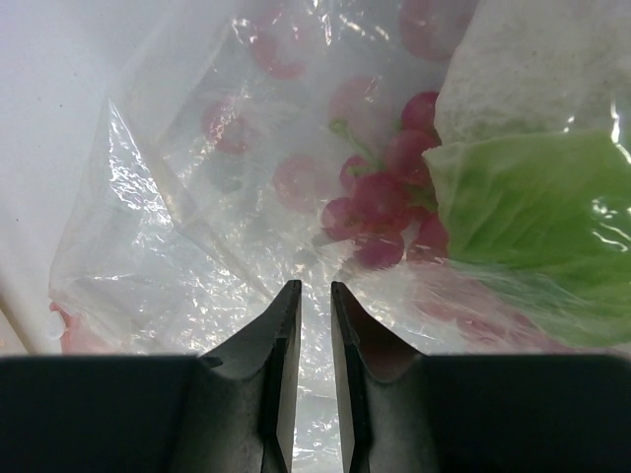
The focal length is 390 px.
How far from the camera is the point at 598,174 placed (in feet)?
0.189

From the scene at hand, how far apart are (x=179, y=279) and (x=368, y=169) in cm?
12.4

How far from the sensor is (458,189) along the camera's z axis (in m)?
0.081

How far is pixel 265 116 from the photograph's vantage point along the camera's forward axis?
6.37 inches

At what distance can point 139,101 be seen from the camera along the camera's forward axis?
0.174 meters

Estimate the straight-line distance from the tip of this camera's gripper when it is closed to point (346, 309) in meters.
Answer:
0.039

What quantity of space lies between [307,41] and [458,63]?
0.080 m

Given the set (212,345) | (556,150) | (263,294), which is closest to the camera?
(556,150)

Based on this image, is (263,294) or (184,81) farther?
(263,294)

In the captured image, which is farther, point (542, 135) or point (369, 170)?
point (369, 170)

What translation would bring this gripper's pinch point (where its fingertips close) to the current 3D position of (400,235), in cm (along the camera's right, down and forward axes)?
(3.4, -2.2, 0.3)

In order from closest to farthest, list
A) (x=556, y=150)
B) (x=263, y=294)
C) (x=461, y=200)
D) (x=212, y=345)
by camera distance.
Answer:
(x=556, y=150), (x=461, y=200), (x=263, y=294), (x=212, y=345)

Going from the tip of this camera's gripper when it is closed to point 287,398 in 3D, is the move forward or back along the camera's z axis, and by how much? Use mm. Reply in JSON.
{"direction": "back", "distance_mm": 61}

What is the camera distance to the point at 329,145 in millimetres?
160

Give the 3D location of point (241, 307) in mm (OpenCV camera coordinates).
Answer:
(-42, 36, 206)

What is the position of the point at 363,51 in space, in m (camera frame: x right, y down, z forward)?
(0.016, -0.070, 0.143)

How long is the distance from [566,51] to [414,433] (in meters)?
0.071

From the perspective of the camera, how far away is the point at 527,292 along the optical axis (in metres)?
0.078

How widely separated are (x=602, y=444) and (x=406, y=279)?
0.143m

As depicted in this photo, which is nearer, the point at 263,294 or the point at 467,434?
the point at 467,434

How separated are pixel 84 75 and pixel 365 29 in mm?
130

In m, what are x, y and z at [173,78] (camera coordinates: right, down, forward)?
(-0.063, -0.070, 0.166)

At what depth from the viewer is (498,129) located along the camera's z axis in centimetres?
7.2

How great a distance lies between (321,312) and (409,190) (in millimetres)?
83

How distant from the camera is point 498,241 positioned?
7.6 centimetres

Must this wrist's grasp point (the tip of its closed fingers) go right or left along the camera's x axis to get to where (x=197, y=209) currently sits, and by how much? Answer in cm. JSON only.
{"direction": "left", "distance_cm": 5.8}

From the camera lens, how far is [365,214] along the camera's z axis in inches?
5.97
